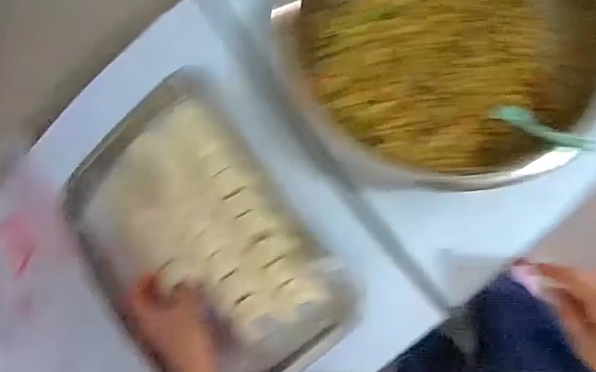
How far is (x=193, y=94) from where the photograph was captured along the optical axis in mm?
526

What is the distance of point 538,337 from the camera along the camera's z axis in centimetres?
42.1

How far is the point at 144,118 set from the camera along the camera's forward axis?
53.2cm

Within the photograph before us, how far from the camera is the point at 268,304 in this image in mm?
487

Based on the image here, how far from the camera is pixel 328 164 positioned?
50.2 centimetres

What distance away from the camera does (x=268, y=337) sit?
484 millimetres

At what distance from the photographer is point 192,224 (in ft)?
1.68

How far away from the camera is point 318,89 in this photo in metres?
0.50

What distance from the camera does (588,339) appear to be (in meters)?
0.28
